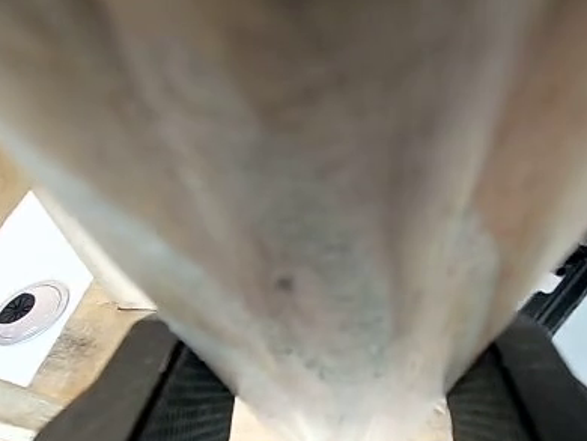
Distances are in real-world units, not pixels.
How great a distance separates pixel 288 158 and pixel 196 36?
1.2cm

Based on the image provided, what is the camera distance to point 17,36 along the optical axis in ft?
0.138

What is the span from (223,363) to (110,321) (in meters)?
0.246

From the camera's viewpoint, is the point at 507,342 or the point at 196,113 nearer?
the point at 196,113

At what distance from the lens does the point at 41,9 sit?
0.133 feet

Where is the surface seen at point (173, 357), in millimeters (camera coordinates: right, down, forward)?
(-17, 20, 67)

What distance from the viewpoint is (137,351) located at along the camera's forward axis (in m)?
0.068

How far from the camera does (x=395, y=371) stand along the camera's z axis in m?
0.063

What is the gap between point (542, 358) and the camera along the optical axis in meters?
0.061

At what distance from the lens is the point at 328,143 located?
0.042 meters

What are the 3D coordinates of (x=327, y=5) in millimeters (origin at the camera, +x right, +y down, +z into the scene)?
(3, -16, 36)

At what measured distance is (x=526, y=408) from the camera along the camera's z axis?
0.179 feet

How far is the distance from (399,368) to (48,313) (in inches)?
11.92

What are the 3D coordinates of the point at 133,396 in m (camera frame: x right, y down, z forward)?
(-0.021, 0.023, 0.060)

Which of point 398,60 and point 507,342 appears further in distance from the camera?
point 507,342

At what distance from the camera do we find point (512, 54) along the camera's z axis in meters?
0.038

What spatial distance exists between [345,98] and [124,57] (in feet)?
0.062

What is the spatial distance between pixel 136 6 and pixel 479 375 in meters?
0.062

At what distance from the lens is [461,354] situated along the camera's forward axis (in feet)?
0.210

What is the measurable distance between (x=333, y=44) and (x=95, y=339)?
11.23 inches
